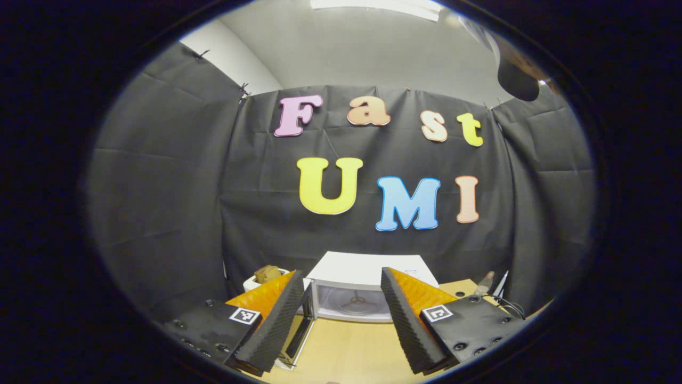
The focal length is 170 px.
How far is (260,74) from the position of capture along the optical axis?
1.770 meters

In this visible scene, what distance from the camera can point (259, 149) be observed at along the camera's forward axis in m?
0.938

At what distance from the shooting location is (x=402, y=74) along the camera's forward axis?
5.329 feet

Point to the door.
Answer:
(299, 333)

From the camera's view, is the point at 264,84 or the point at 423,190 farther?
the point at 264,84

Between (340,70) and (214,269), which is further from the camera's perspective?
(340,70)

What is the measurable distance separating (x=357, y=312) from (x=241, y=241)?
31.20 inches

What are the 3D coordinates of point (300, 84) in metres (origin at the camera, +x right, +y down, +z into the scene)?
(-0.690, -2.178, 2.301)

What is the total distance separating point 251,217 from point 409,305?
0.993 meters

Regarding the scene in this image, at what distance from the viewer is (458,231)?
2.560 ft

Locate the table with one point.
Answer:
(346, 352)

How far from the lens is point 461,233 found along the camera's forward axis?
774 millimetres

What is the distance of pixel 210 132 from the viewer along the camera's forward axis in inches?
29.35

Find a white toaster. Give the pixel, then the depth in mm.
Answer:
(253, 281), 544 mm

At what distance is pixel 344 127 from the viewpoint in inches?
36.91

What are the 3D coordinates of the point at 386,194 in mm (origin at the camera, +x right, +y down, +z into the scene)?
(237, 0, 845)

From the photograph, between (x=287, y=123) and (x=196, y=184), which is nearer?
(x=196, y=184)

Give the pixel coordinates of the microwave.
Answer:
(368, 285)

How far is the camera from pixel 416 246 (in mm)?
821

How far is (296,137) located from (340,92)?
500 millimetres

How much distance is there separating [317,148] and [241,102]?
2.710 feet
